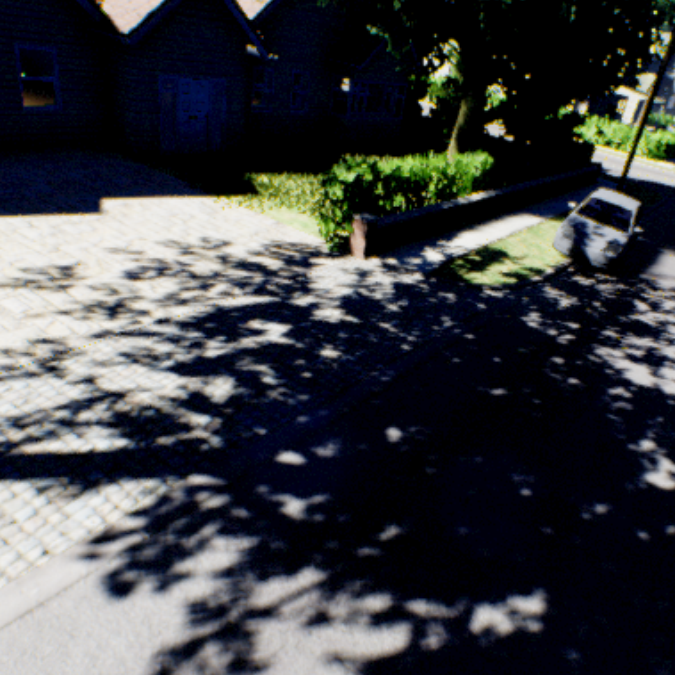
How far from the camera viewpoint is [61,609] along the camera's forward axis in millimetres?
5166

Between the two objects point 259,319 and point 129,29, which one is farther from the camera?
point 129,29

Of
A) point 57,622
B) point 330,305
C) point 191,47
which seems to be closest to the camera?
point 57,622

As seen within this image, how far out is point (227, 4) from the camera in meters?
18.0

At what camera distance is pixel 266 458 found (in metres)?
7.03

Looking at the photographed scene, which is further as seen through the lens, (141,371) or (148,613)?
(141,371)

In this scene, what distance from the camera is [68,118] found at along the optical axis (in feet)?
58.0

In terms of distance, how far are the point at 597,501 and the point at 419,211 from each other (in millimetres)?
9528

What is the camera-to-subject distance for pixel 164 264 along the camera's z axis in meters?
11.7

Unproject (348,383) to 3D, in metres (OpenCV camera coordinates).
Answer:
(0.21, 0.70, 8.62)

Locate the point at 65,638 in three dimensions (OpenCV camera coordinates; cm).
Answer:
(-215, 244, 494)

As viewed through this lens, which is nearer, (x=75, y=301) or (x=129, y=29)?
(x=75, y=301)

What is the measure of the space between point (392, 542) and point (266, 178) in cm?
1434

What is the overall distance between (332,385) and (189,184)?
10155 mm

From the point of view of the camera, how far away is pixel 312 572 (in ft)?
18.5

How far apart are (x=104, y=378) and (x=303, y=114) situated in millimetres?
19174

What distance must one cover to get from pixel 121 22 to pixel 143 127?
8.97 ft

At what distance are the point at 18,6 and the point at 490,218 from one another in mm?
13565

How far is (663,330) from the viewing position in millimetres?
12049

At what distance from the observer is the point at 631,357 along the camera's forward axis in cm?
1062

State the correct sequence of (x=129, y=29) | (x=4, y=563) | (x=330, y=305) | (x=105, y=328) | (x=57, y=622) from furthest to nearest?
(x=129, y=29)
(x=330, y=305)
(x=105, y=328)
(x=4, y=563)
(x=57, y=622)

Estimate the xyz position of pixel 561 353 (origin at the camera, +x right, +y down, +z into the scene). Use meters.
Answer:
(4.32, 0.31, 10.38)

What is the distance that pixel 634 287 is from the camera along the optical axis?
47.1 feet
